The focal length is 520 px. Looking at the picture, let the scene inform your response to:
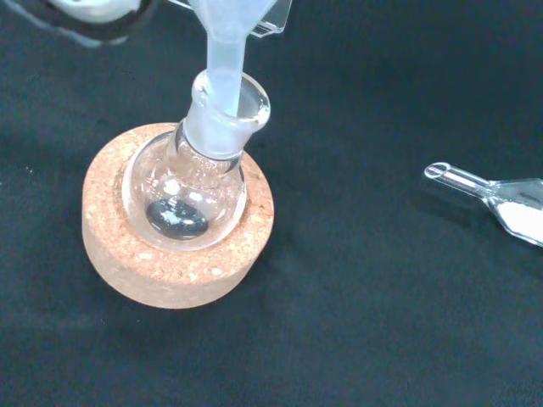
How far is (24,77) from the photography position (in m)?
0.257

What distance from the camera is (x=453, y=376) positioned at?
0.248 metres

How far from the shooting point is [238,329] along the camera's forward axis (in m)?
0.226

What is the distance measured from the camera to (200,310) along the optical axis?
0.225 m

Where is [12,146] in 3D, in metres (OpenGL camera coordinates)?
(-0.118, 0.026, -0.236)

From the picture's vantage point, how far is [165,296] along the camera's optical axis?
0.682ft

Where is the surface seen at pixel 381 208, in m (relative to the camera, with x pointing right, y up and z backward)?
(0.060, -0.002, -0.288)

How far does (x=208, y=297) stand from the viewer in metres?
0.219

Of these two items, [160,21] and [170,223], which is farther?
[160,21]

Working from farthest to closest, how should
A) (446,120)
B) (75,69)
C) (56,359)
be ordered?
(446,120), (75,69), (56,359)

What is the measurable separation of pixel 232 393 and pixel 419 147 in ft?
0.630

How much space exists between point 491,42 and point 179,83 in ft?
0.868

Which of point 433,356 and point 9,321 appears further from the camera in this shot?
point 433,356

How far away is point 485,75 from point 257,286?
25.9 cm

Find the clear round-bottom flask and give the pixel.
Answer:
(191, 187)

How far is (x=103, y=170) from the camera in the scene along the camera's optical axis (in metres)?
0.210

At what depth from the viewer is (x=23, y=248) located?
215mm

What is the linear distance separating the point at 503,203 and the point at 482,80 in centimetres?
11.9
